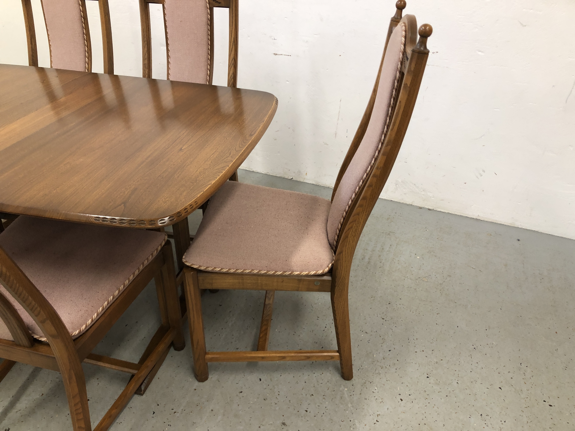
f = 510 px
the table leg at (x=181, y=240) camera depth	68.1 in
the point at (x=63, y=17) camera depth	78.7 in
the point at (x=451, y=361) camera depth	67.0 in
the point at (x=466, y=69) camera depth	85.0 in
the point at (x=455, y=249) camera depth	88.4 in
